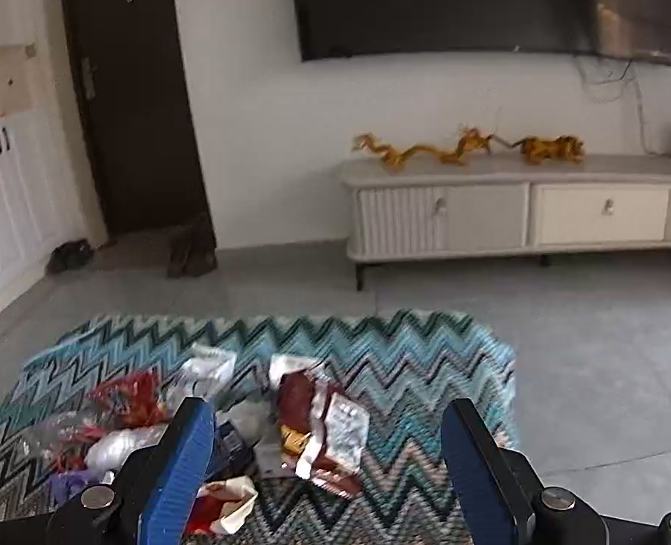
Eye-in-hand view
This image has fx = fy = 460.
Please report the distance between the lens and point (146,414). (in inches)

15.4

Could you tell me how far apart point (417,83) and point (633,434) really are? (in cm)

134.3

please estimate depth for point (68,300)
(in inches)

74.7

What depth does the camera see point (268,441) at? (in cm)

35.5

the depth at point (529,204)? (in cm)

146.0

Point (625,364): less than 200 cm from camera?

Yes.

